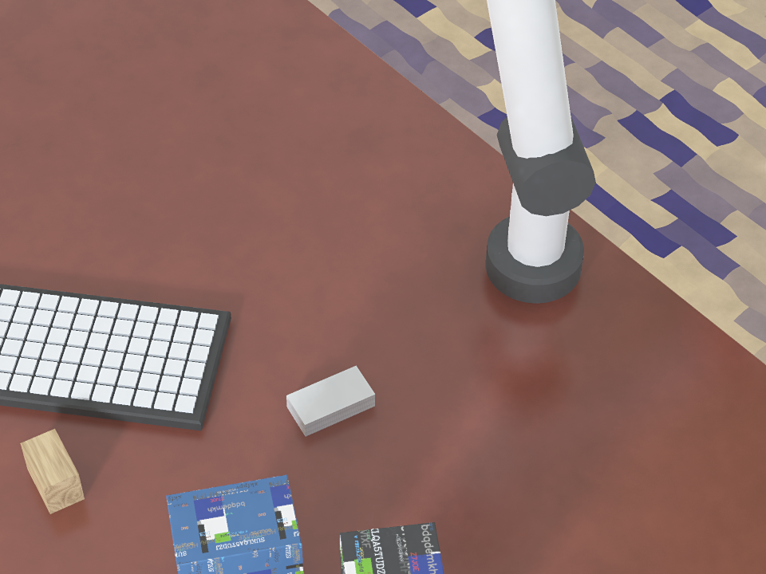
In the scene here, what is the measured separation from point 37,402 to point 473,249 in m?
0.443

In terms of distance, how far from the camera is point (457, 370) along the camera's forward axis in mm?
1582

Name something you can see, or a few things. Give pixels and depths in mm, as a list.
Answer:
- block [53, 471]: 1462 mm

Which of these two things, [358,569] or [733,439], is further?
[733,439]

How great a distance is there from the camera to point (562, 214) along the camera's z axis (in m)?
1.571

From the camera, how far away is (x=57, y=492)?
4.804ft

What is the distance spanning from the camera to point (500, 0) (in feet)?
4.455

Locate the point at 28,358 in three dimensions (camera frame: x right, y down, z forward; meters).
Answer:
(-0.324, 0.065, 1.571)

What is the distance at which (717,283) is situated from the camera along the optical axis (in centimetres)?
281.3

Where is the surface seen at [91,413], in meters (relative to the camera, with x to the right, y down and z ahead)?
(-0.261, 0.113, 1.540)

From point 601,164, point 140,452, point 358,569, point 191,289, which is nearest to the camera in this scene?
point 358,569

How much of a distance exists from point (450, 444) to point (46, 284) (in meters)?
0.423

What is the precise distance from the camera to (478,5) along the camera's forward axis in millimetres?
3244

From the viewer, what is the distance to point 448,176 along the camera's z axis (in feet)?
5.701

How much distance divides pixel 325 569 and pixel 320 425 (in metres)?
0.143

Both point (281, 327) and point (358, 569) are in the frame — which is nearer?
point (358, 569)

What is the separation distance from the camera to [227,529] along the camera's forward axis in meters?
1.274

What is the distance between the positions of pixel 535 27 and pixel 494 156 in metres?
0.385
